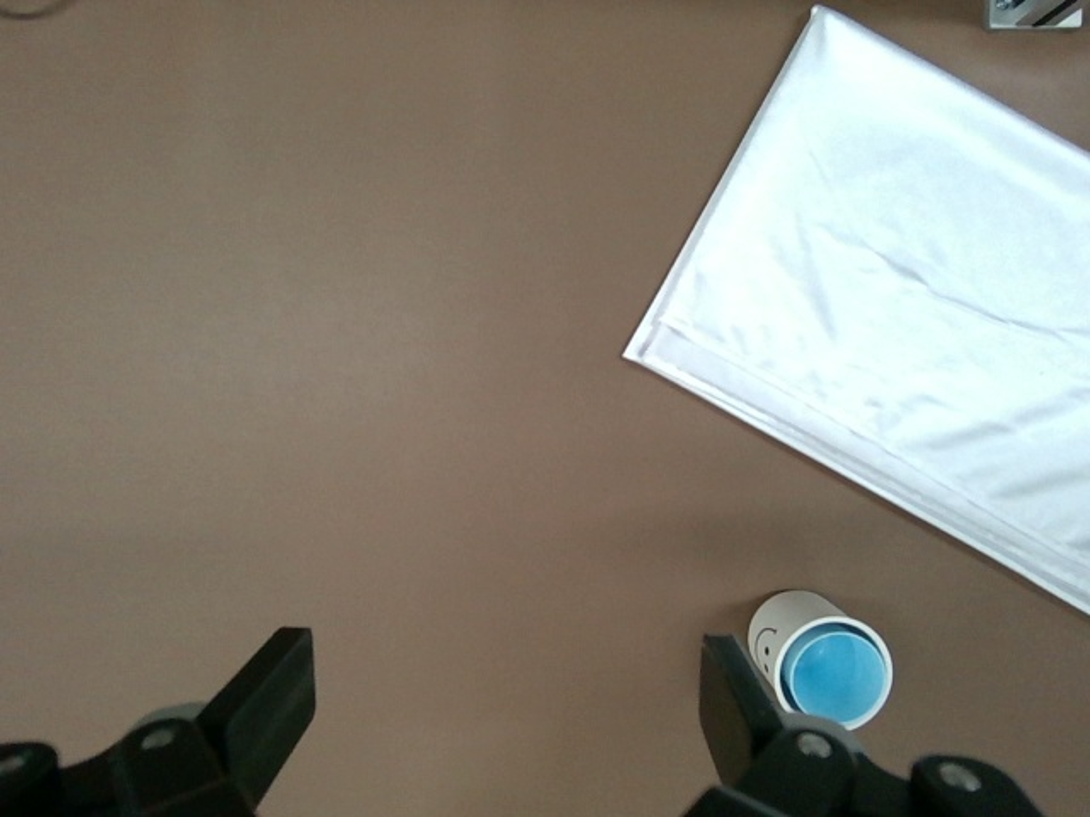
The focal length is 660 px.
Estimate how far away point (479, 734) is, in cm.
60.8
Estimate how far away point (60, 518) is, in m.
0.60
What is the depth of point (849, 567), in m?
0.60
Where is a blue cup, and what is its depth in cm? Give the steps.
Position in the image: (835, 671)
Edges: (786, 656), (888, 690)
Size in the image = sqrt((888 - 786)^2 + (690 - 656)^2) = 108 px
Actual size ≈ 8.4 cm
Depth = focal length * actual size / size in the image = 660 * 8.4 / 108 = 51.3 cm
